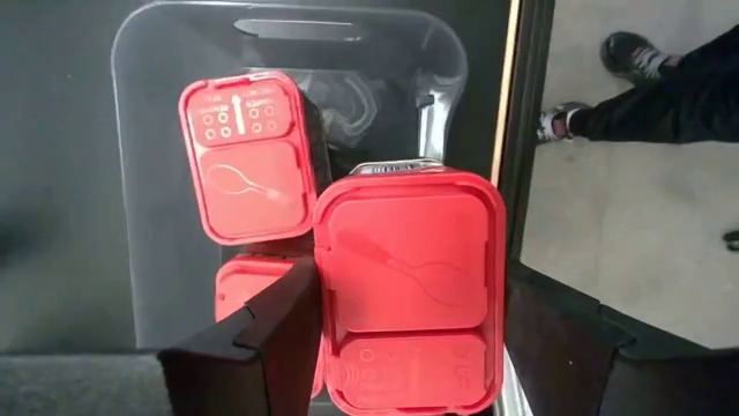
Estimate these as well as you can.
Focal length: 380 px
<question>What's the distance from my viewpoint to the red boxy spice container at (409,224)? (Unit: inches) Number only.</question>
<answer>3.6</answer>
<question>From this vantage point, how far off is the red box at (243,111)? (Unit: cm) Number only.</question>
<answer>14.8</answer>
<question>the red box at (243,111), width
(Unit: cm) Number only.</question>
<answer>5.0</answer>
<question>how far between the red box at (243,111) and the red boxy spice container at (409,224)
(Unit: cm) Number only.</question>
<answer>9.3</answer>
